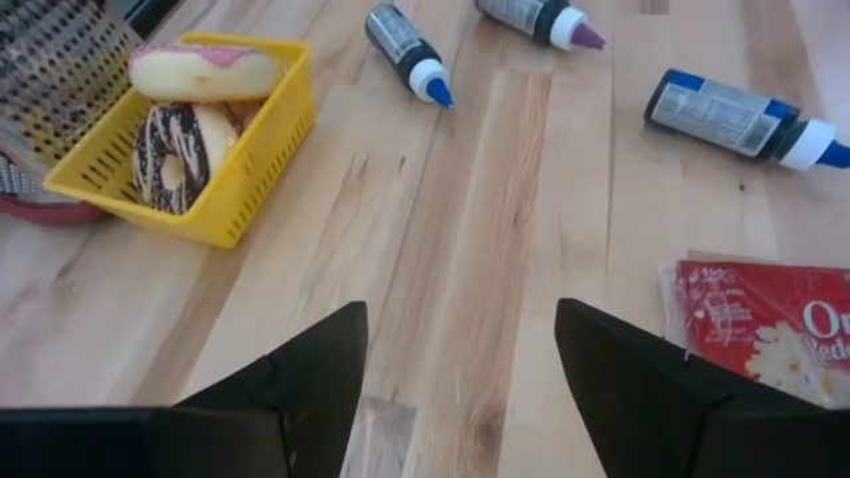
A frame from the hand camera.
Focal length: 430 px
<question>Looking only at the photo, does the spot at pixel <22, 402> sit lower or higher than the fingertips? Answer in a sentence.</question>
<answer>The spot at pixel <22, 402> is lower in the photo.</answer>
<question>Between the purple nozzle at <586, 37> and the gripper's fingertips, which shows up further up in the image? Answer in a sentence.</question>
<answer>In the image, the purple nozzle at <586, 37> appears further up.</answer>
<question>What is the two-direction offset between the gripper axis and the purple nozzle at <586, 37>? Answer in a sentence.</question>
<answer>It's 0.108 metres right and 0.091 metres up.</answer>
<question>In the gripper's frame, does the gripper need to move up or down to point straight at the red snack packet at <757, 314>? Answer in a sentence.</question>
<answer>It's down in the gripper's frame.</answer>
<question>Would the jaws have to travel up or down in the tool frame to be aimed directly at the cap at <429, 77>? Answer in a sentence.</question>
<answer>The gripper should go up.</answer>
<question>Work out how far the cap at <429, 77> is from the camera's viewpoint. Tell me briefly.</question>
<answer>0.311 metres.</answer>
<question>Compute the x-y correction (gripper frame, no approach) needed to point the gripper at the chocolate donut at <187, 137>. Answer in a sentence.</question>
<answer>Move 0.153 metres left and 0.028 metres up.</answer>
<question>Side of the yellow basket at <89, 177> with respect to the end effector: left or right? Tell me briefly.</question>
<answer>Left, that's it.</answer>
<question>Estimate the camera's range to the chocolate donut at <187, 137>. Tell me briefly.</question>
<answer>About 0.253 metres from the camera.</answer>
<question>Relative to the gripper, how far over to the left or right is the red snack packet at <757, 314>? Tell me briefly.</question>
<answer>About 0.149 metres right.</answer>
